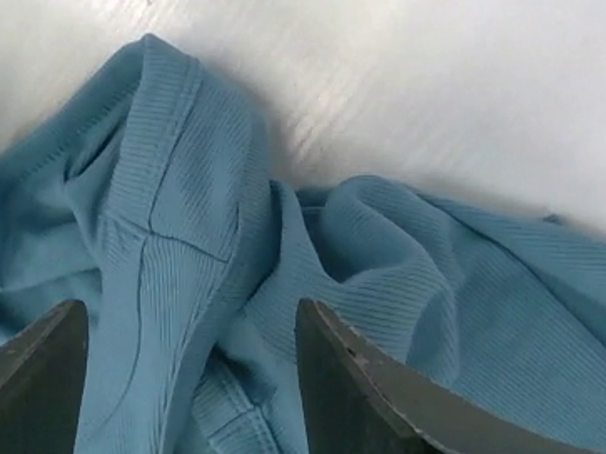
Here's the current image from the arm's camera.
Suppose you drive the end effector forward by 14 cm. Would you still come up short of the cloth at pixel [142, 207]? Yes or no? No
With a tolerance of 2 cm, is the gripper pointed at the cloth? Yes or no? No
